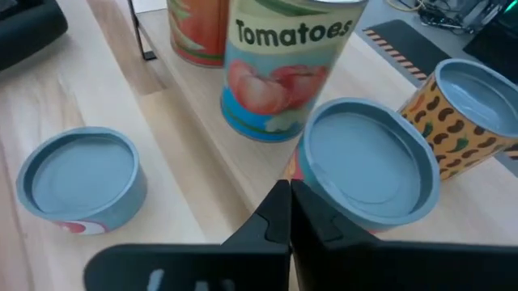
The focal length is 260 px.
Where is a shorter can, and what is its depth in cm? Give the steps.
Location: (368, 165)
Opposite edges: (310, 116), (430, 210)
Span in pixels = sqrt((430 - 310)**2 + (210 - 116)**2) = 152 px
Real span ~ 6.5 cm
Depth = focal length * real span / span in pixels = 260 * 6.5 / 152 = 11.1 cm
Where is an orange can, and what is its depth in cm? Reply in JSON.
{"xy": [469, 109], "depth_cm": 15.6}
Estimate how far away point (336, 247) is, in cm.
5.6
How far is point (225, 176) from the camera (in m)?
0.219
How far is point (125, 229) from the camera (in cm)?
18.2
